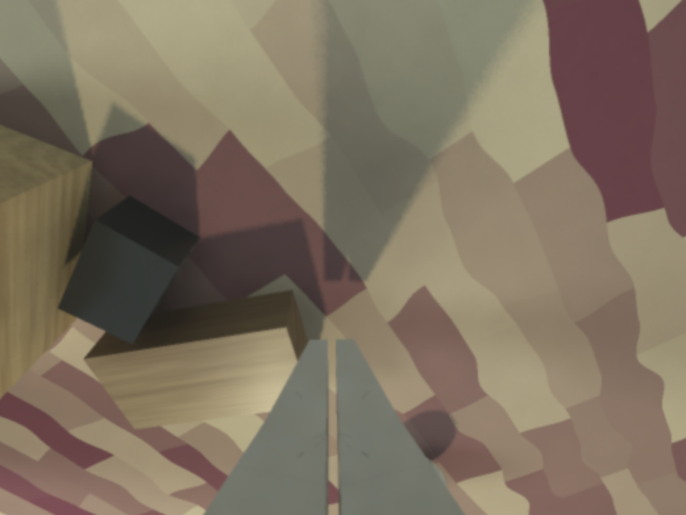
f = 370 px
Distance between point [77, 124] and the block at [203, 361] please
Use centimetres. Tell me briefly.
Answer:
Best guess: 8 cm.
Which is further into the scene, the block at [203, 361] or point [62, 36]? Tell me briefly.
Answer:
The block at [203, 361] is the more distant one.
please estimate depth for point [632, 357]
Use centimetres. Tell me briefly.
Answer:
The camera is 15 cm from point [632, 357].
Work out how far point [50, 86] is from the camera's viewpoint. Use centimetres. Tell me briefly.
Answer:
10 cm, roughly.
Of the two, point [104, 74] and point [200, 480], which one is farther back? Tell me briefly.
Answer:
Point [200, 480].
